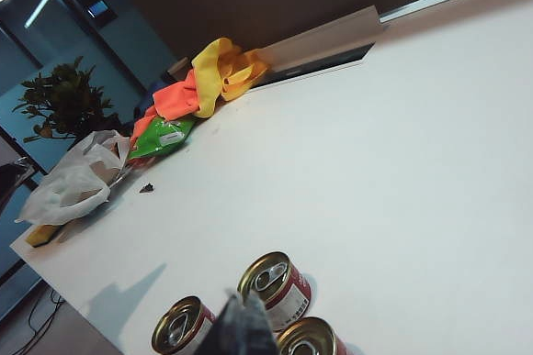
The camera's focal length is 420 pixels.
Would moving the gripper 8 cm in its pointing direction leave it still before the can at (x=273, y=276)?
=> yes
